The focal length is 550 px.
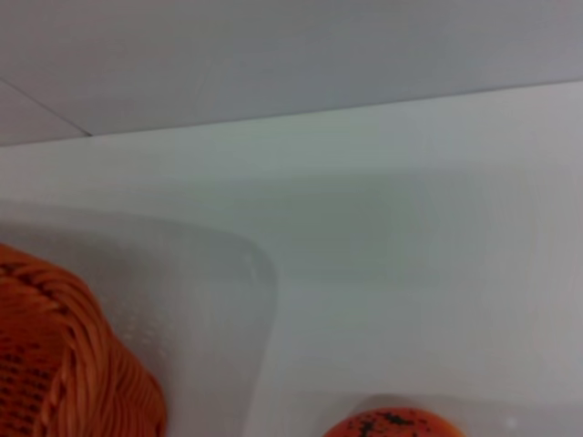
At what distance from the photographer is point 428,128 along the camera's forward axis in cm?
23.7

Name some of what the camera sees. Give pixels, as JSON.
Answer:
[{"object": "basket", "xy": [65, 364]}]

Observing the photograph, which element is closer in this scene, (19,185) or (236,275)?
(236,275)

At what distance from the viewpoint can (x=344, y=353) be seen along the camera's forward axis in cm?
21.8

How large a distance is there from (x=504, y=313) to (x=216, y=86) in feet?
0.49

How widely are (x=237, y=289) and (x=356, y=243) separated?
0.189 ft

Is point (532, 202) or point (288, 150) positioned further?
point (288, 150)

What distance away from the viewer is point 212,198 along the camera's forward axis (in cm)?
26.6

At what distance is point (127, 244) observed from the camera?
0.28 m

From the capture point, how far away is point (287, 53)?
215mm

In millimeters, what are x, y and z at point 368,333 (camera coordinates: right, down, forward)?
(28, 45, 217)

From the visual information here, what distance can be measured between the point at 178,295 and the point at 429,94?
0.471 feet

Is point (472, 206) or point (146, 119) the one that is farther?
point (146, 119)

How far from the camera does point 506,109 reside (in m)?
0.23

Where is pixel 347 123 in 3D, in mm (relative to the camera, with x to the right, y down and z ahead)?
(23, -44, 252)

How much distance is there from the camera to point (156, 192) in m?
0.28

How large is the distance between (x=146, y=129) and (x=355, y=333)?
0.513ft

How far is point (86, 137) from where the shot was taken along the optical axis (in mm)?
307
